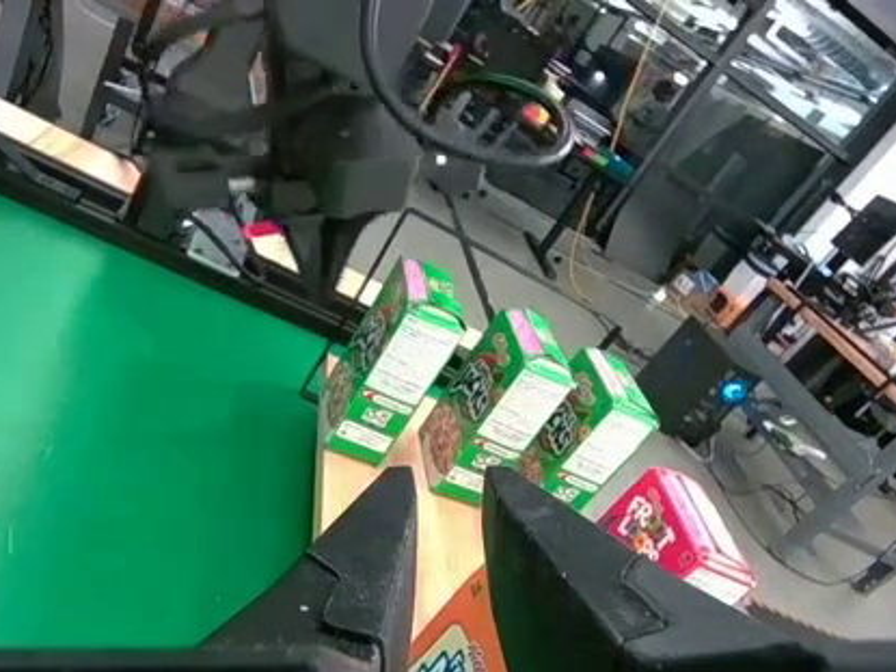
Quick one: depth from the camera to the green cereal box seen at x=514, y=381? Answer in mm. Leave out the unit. 447
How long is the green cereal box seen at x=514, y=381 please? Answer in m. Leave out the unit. 0.134
